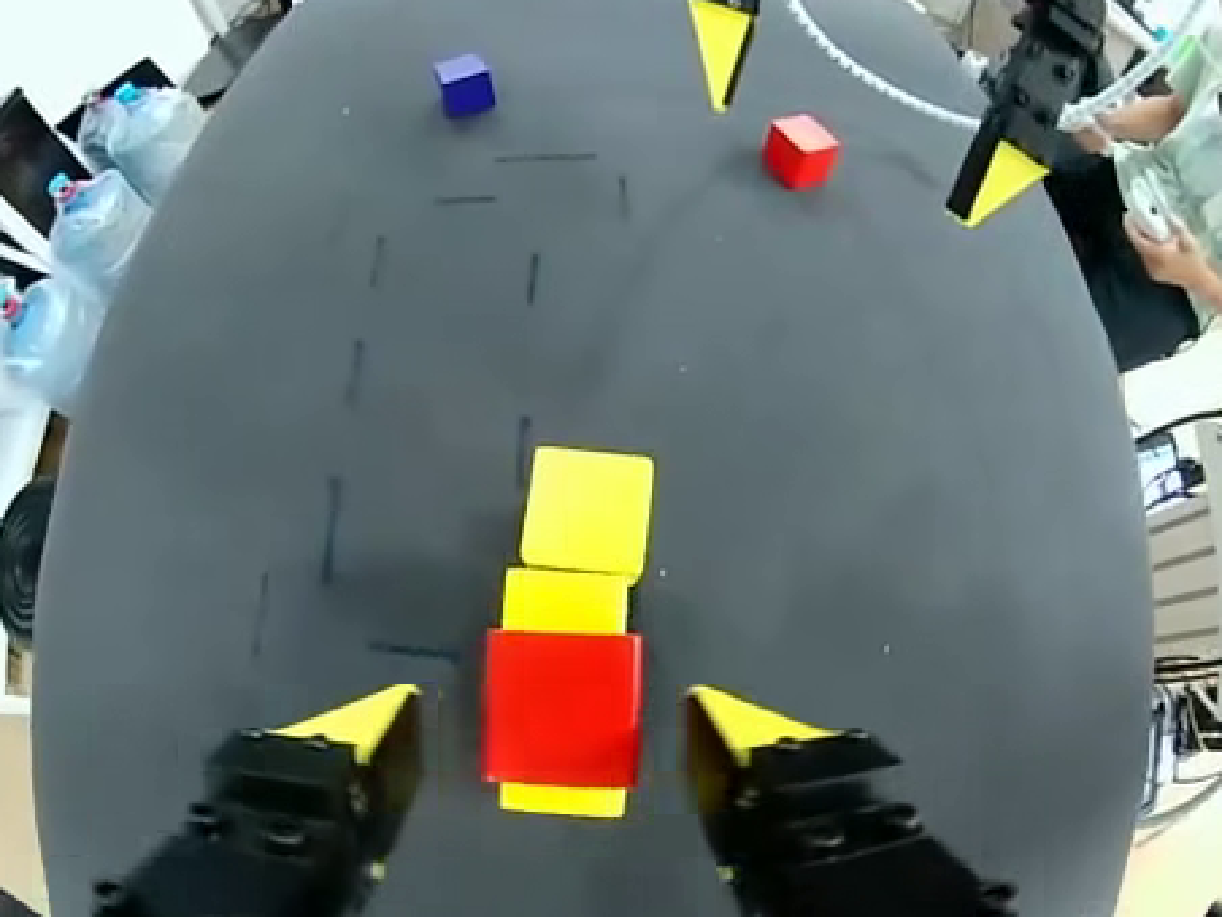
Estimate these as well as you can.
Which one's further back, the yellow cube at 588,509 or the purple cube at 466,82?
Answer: the purple cube
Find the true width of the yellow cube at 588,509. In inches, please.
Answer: 1.2 inches
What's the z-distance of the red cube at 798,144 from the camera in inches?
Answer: 9.8 inches
